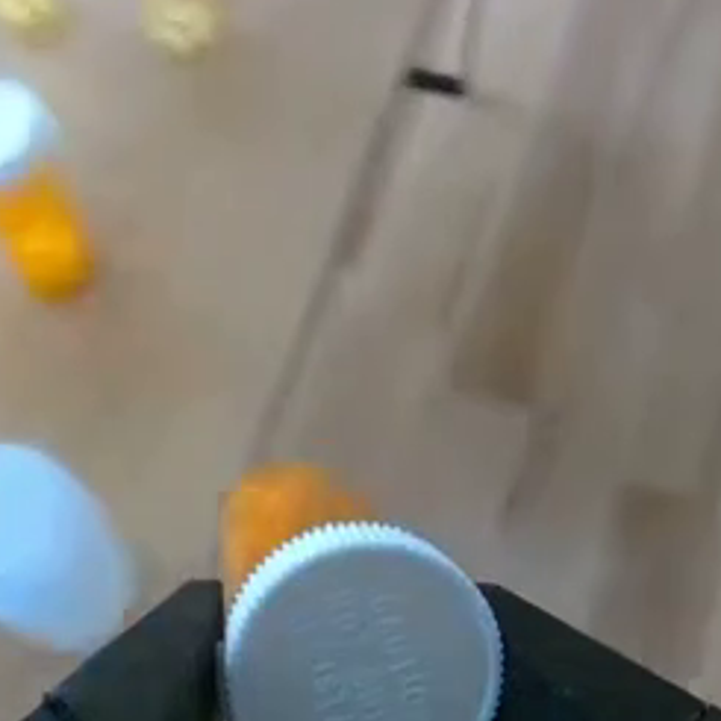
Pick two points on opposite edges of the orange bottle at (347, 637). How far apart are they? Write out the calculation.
Actual size ≈ 2.6 cm
Opposite edges: (225, 635), (498, 641)
Apparent size = √((498 − 225)² + (641 − 635)²) = 273 px
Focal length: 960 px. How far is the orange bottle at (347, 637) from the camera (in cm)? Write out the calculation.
Depth = focal length × actual size / apparent size = 960 × 2.6 / 273 = 9.1 cm
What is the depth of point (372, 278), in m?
0.435
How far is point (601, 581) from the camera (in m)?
0.381
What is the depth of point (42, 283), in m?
0.265
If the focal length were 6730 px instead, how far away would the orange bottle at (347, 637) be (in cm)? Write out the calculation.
Depth = focal length × actual size / apparent size = 6730 × 2.6 / 273 = 64.1 cm
